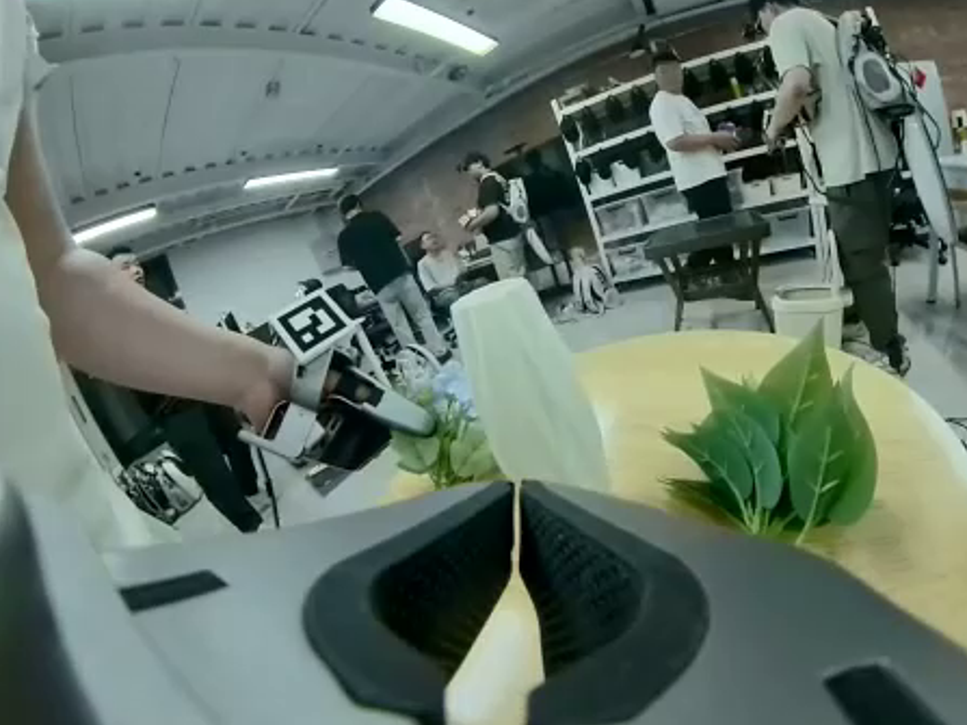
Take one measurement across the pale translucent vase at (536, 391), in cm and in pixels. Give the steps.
True size ≈ 6.1 cm
Edge pixels: (478, 415), (576, 376)
Size in pixels = √((576 - 478)² + (415 - 376)²) = 105 px
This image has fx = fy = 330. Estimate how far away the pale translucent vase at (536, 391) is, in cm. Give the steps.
Depth = focal length × true size / size in pixels = 330 × 6.1 / 105 = 19.2 cm
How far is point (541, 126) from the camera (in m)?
3.330
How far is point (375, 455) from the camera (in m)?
0.314
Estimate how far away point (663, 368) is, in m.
0.431
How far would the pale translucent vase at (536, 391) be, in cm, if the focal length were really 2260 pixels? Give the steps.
Depth = focal length × true size / size in pixels = 2260 × 6.1 / 105 = 131.3 cm
